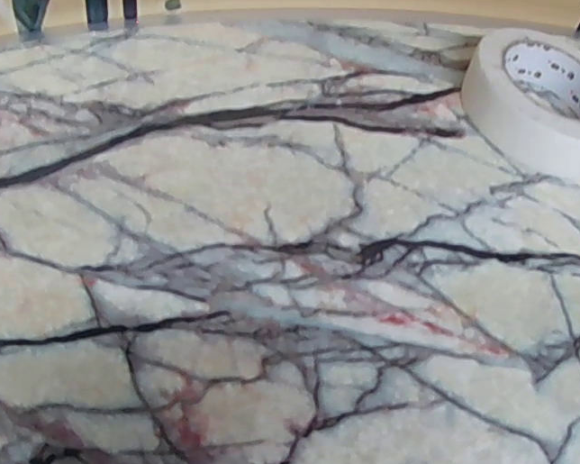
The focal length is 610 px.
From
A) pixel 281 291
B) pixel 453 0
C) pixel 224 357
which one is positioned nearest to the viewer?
pixel 224 357

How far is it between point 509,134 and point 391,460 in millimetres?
211

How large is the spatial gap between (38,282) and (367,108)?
0.714 ft

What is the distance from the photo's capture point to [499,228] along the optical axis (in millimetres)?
321

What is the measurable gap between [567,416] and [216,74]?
0.28 meters

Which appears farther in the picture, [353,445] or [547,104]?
[547,104]

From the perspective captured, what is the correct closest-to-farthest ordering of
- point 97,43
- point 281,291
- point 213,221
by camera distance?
point 281,291, point 213,221, point 97,43

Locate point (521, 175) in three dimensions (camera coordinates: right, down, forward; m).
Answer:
(0.141, -0.037, 0.349)

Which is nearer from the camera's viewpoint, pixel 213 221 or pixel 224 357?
pixel 224 357

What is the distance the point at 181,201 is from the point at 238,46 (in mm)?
139

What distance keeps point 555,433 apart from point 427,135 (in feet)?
0.63

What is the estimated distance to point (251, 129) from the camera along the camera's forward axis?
1.128 ft

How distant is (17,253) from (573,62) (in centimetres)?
37.4

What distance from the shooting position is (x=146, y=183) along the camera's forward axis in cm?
31.2

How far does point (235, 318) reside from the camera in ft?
0.89

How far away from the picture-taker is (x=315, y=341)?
26.8 cm

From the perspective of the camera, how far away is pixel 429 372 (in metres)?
0.26

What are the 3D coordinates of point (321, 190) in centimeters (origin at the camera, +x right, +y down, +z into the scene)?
(1.6, -2.2, 32.2)

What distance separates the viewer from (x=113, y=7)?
417 millimetres

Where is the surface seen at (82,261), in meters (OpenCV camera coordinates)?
(-0.101, 0.013, 0.279)

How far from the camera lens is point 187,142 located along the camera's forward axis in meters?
0.33

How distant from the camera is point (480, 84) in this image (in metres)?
0.35

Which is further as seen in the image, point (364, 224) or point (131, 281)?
point (364, 224)
